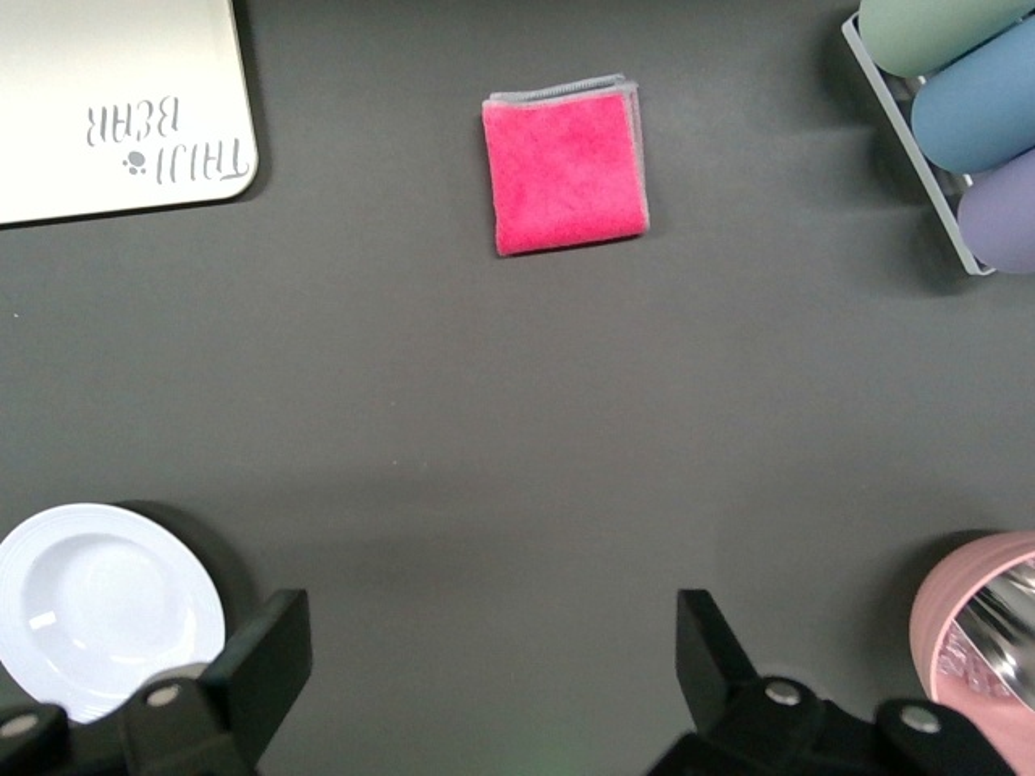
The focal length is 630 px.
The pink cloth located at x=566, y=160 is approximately 11.8 centimeters in width.
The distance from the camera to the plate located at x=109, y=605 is 58.1 centimeters.
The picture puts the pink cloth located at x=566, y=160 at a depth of 48.4 centimeters.
